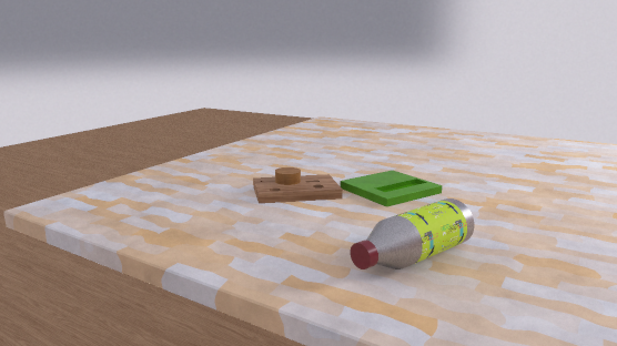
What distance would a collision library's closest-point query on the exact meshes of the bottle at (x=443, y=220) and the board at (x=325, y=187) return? 181mm
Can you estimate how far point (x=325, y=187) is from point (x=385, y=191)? 104mm
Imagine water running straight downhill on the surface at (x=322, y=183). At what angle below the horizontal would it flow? 2°
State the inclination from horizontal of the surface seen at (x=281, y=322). 90°
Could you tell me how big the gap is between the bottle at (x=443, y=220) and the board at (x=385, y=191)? 117mm
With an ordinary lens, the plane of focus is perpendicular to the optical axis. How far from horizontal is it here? 74°
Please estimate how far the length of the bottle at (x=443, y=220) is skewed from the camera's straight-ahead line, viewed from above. 49°
